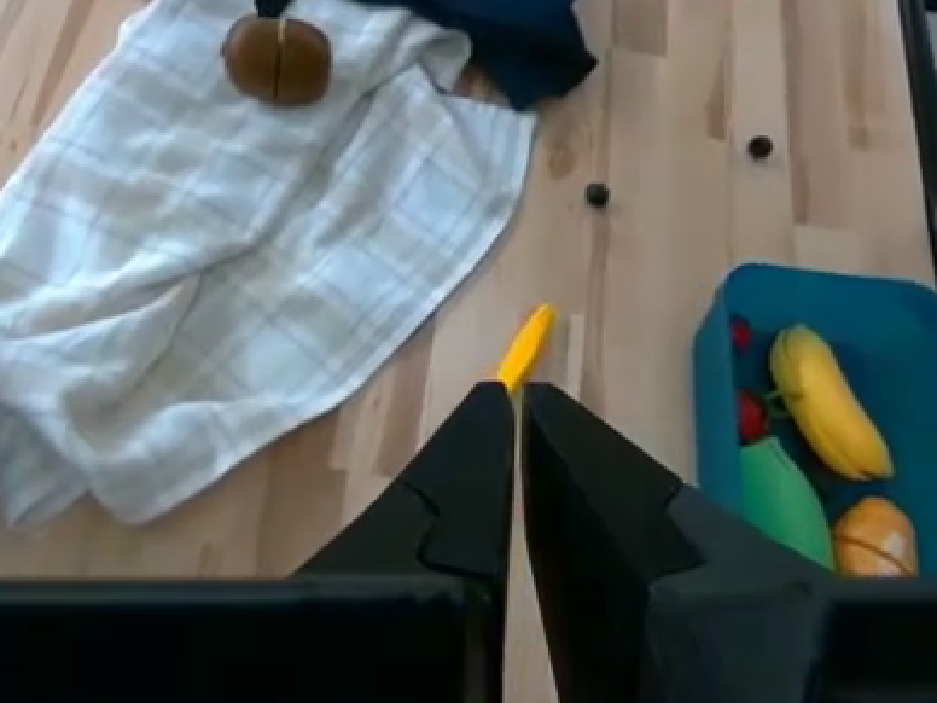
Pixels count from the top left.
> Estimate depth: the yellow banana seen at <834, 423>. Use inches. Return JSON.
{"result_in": 16.7}
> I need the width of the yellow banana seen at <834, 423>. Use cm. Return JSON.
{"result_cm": 3.4}
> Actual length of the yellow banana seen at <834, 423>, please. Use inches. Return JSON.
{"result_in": 3.6}
